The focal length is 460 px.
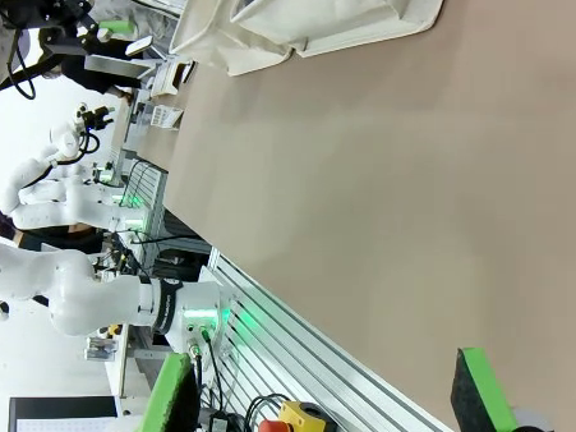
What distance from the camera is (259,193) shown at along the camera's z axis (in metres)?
0.660

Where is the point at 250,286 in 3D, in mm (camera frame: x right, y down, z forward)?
(-79, 149, 972)

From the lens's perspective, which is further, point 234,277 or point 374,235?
point 234,277

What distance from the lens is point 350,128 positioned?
496 mm

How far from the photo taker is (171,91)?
212.0 cm

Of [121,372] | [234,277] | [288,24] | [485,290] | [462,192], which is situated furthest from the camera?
[121,372]

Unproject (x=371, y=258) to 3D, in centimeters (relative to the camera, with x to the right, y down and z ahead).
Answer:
(7.7, 4.0, 42.4)

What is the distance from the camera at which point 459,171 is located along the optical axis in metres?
0.350

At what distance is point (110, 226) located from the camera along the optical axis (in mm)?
2064

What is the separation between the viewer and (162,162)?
2.133m

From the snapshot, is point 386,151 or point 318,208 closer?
point 386,151

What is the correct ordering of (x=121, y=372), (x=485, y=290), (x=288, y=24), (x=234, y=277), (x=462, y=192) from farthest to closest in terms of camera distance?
(x=121, y=372), (x=234, y=277), (x=288, y=24), (x=462, y=192), (x=485, y=290)

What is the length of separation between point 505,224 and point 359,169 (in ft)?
0.621

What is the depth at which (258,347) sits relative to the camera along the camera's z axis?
894 millimetres

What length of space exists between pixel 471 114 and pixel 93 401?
1.344 meters

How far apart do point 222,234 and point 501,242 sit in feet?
1.715

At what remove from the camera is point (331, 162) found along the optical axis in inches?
20.30

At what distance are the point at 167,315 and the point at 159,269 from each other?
1.141 m

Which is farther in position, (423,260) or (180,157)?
(180,157)

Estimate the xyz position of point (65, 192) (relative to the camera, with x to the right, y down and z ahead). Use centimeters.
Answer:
(-113.7, -13.2, 218.7)

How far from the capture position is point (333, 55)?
0.558 metres

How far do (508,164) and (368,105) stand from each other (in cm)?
19.8

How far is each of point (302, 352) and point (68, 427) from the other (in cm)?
83.7
